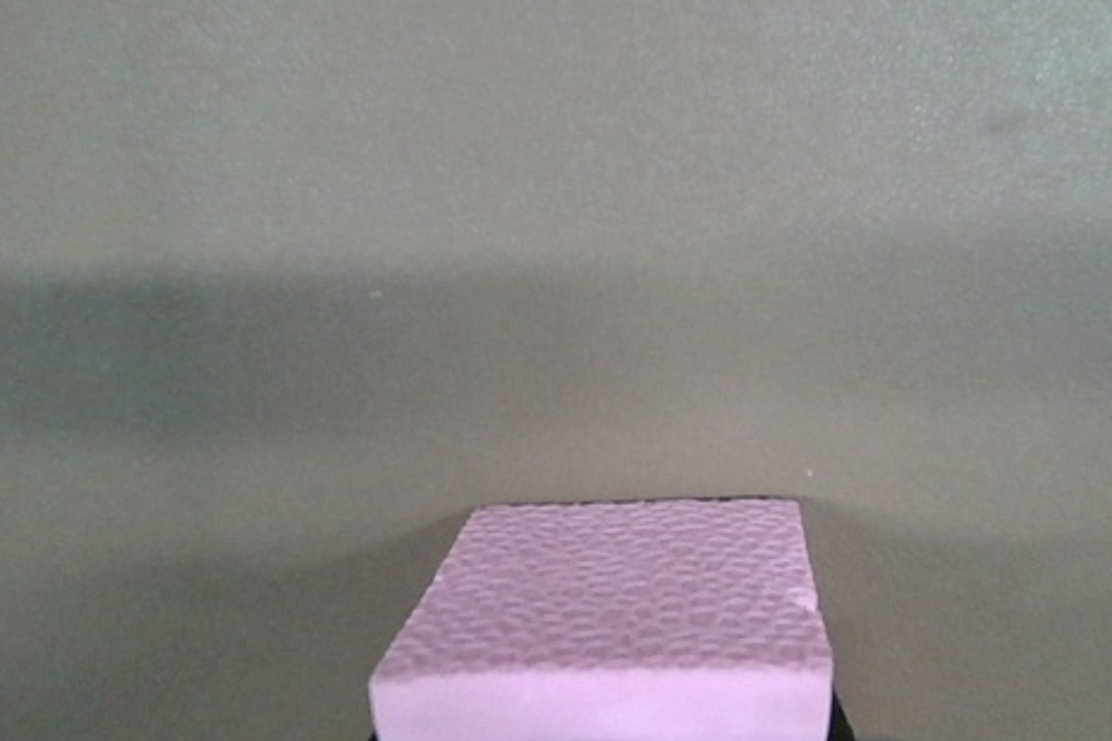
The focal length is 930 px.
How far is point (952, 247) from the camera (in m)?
0.17
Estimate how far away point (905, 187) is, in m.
0.17
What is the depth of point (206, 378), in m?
0.17
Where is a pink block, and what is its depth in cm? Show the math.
Location: (599, 694)
Edge pixels: (374, 707), (828, 707)
Apparent size = 828 - 374 = 454 px
True size: about 5.5 cm
Depth = focal length * true size / apparent size = 930 * 5.5 / 454 = 11.3 cm
